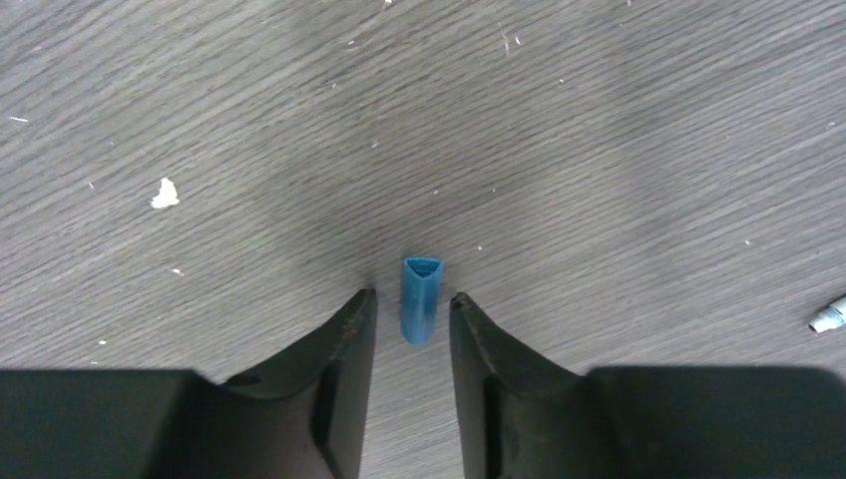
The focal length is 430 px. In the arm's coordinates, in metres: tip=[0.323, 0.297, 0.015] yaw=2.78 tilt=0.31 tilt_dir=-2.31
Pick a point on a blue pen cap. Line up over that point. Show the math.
Blue pen cap: at (421, 268)
Going straight down, the gripper lands at: (408, 297)
Offset right in the image ~ 0.005 m
Offset up in the image ~ 0.013 m
Image right, in the arm's axes = (cos(yaw), sin(yaw)) = (cos(2.78), sin(2.78)) = (-0.935, 0.354)
Image up, in the arm's axes = (-sin(yaw), cos(yaw)) = (-0.354, -0.935)
Move = offset right * image right + offset up * image up = 0.005 * (-0.935, 0.354) + 0.013 * (-0.354, -0.935) = (-0.009, -0.010) m
Target = tip + move = (0.323, 0.297) + (-0.009, -0.010) = (0.314, 0.287) m
Distance to move = sqrt((-0.009)**2 + (-0.010)**2) = 0.013 m
Already lined up (within 0.02 m)? 0.013 < 0.02, so yes
